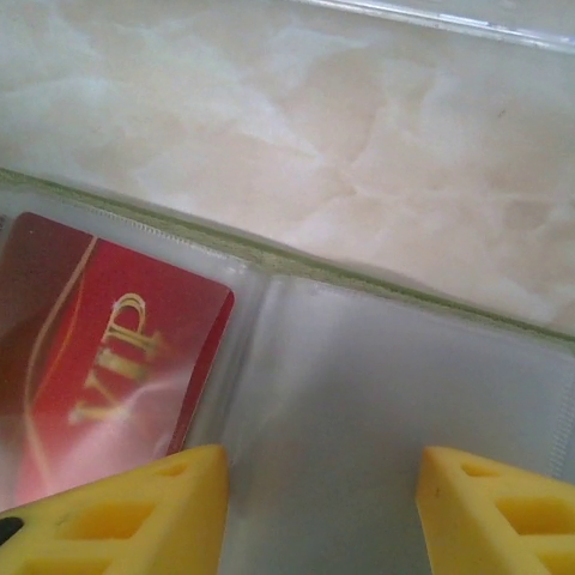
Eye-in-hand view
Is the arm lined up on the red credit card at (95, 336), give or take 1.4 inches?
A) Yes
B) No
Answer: B
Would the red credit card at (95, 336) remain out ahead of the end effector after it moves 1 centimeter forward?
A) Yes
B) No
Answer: A
